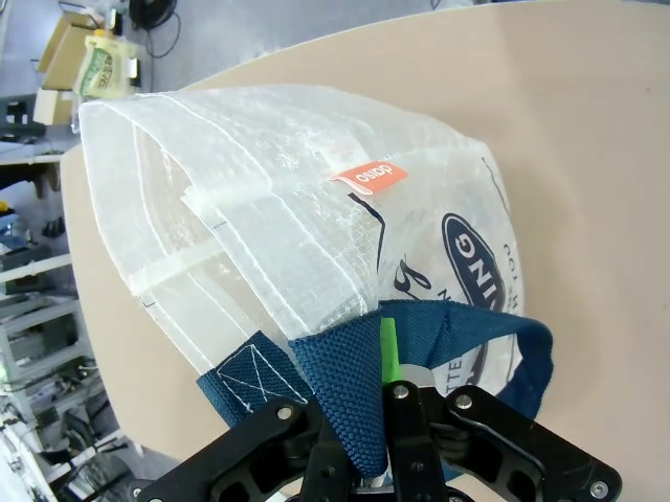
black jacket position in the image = can't see any black jacket
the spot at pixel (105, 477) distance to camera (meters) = 2.69
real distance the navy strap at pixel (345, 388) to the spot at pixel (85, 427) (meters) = 2.94
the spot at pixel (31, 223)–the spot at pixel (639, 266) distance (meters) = 3.53
